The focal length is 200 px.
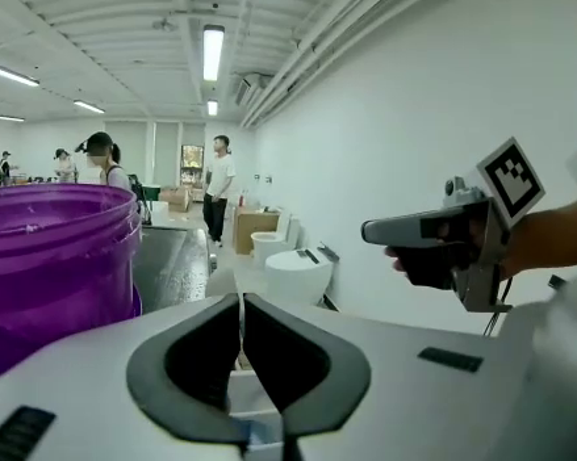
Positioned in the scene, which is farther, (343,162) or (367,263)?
(343,162)

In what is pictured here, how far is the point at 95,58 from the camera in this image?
4.232 ft

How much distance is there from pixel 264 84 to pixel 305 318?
3.479 metres

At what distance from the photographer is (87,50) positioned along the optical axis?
3.493 feet

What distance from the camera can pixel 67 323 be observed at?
58 mm

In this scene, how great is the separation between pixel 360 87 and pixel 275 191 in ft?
7.826

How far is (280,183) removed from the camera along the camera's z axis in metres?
3.454

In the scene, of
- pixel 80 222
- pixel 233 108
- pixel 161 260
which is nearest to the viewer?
pixel 80 222

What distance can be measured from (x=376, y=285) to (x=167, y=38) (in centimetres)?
339.7

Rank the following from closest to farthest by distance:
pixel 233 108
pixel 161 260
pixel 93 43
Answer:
pixel 161 260 < pixel 93 43 < pixel 233 108

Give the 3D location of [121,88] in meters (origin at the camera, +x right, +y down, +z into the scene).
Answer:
(-3.135, -2.746, 2.314)

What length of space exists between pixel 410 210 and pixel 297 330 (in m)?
1.446

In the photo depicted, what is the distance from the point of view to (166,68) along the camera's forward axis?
6.886 feet

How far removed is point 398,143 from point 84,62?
160.52 inches

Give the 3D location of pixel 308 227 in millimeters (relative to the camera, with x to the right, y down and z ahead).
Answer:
(248, -30, 2534)

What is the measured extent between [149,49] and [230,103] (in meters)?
2.192

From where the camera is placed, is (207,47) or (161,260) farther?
(207,47)

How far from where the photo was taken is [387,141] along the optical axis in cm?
141.1

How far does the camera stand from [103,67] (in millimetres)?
1571

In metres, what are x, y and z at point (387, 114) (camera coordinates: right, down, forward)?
(0.809, -0.848, 1.367)

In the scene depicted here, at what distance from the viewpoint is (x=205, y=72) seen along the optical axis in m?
1.837

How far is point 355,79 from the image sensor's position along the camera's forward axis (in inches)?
62.43

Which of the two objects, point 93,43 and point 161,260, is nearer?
point 161,260
